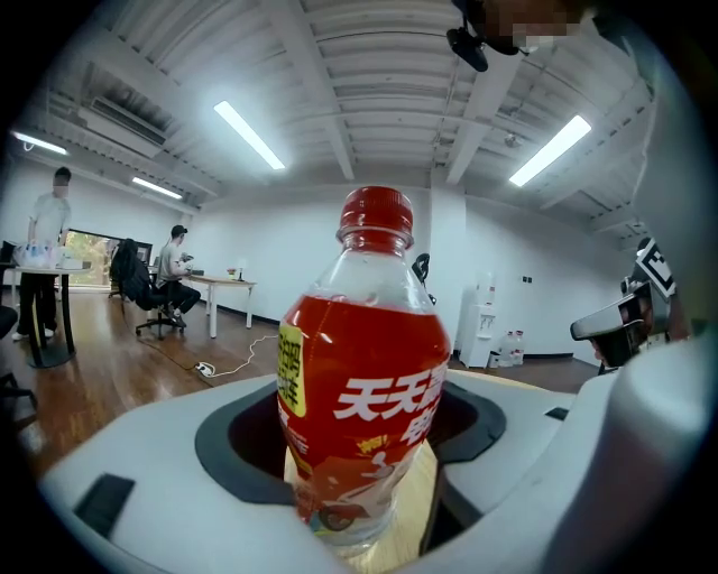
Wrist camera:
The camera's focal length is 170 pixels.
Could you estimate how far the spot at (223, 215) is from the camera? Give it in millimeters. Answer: 3123 millimeters
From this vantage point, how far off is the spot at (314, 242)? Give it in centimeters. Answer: 276.0 centimeters
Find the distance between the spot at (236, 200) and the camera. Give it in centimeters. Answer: 305.9 centimeters
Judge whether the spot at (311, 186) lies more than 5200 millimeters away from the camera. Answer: No
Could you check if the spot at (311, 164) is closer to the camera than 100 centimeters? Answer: No
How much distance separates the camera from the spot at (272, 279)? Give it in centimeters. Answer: 292.3 centimeters
